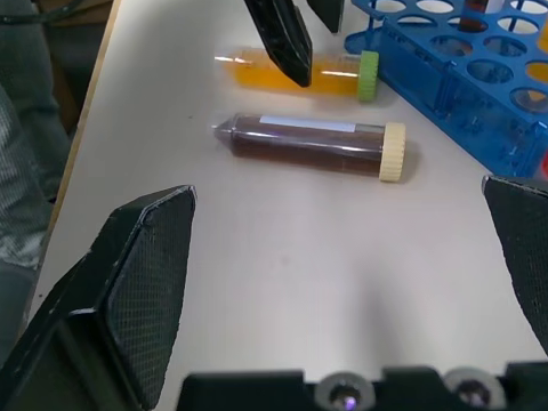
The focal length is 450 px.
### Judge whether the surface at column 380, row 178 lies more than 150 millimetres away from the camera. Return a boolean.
true

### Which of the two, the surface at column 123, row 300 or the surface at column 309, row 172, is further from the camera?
the surface at column 309, row 172

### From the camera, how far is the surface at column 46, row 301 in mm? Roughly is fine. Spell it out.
sixty-five millimetres

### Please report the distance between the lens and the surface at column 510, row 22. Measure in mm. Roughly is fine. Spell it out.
three hundred ten millimetres

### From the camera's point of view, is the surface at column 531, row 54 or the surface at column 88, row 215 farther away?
the surface at column 531, row 54

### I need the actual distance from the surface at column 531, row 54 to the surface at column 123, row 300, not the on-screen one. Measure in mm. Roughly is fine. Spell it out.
two hundred eighty-three millimetres

